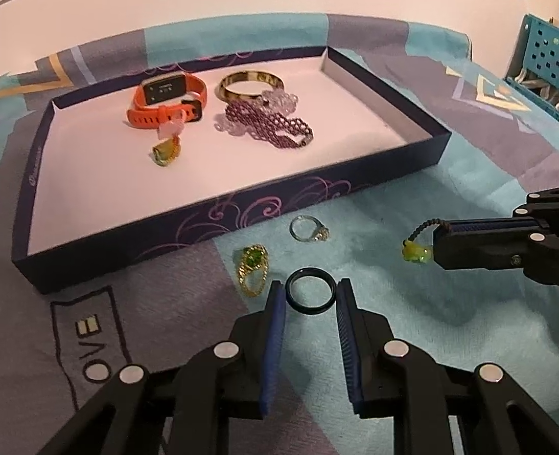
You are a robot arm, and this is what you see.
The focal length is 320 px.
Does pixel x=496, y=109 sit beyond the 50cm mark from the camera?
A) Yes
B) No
B

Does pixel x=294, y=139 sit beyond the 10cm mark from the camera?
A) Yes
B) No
A

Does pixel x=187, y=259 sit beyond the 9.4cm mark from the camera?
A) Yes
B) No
A

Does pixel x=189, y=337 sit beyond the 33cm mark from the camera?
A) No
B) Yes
A

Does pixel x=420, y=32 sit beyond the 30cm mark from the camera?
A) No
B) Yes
B

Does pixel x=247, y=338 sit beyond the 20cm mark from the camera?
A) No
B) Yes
A

